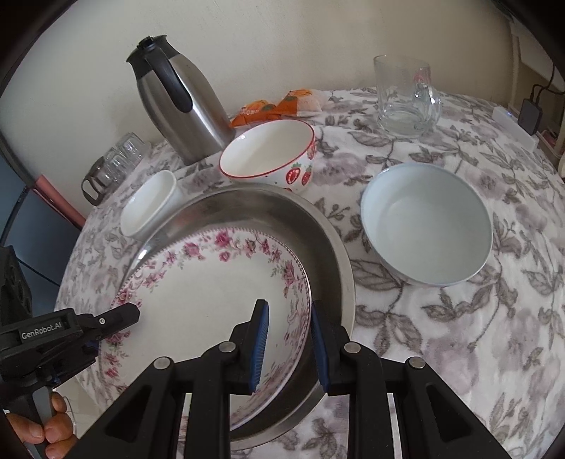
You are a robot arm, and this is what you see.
What's the distance to the spot at column 364, row 379 from the camera position (millimeters)? Leave out the unit. 59
From this vantage point, how far off is the spot at column 381, row 363 (millimeters)? Leave out the unit. 66
Estimate the true distance between the spot at column 381, row 363 and the spot at column 364, row 379. Answer in millimeters. Leave out the unit. 12
Which has more distance from the camera: the spot at column 351, row 314 or the spot at column 210, row 357? spot at column 351, row 314
Please identify which of the spot at column 387, row 205 and the spot at column 104, row 295 is nearest the camera. spot at column 387, row 205
Tell me if the spot at column 388, row 195 is nearer to the camera than 100 mm. True or false? False
